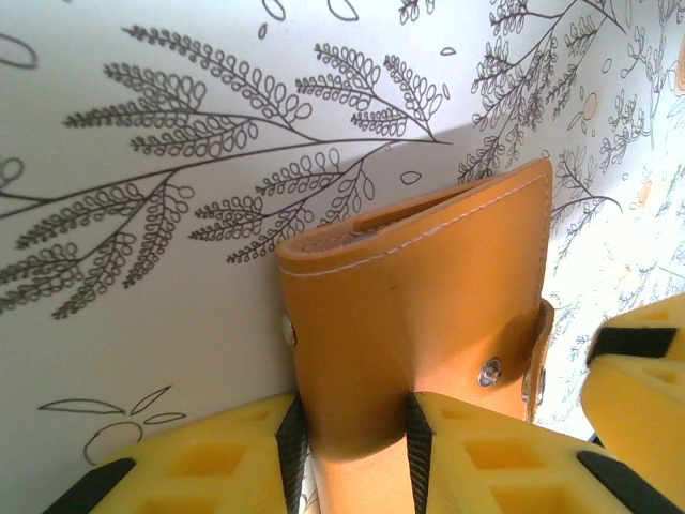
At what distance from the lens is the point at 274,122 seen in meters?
0.068

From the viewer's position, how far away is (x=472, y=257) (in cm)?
9.0

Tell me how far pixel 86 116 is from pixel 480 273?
78 millimetres

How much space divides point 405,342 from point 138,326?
4.9 centimetres

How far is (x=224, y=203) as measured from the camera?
0.067 metres

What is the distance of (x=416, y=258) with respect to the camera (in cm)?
7.9

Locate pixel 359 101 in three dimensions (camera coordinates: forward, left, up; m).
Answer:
(0.078, -0.002, 0.029)

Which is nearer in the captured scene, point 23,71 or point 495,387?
point 23,71

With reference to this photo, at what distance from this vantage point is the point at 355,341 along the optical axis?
77 millimetres

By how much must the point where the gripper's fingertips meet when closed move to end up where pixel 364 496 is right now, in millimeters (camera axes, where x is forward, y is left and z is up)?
(6, -3, -23)

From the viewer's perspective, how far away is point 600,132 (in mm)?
150

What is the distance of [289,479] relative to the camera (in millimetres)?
82

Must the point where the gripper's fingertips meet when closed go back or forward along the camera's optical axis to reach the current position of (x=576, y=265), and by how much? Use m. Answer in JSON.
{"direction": "forward", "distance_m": 0.081}

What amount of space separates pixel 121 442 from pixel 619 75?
0.592ft

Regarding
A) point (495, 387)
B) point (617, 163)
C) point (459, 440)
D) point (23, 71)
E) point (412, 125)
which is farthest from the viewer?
point (617, 163)

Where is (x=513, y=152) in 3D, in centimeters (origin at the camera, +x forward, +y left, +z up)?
(11.7, -4.7, 3.0)

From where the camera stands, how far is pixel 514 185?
93mm

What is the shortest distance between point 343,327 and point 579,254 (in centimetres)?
14.0

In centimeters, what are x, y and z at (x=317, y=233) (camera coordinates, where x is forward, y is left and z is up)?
(7.9, 0.5, 0.4)

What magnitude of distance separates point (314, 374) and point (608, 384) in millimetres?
66

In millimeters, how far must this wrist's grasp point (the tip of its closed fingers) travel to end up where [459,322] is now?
31

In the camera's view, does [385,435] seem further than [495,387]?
No

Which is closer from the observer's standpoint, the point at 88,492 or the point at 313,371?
the point at 88,492

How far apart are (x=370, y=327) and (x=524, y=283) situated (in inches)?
2.06

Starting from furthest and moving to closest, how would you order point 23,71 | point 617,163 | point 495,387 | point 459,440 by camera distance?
1. point 617,163
2. point 495,387
3. point 459,440
4. point 23,71

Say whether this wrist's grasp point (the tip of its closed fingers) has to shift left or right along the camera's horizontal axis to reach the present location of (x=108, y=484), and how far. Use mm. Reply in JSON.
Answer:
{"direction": "left", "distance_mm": 35}

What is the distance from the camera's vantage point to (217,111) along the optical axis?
62 mm
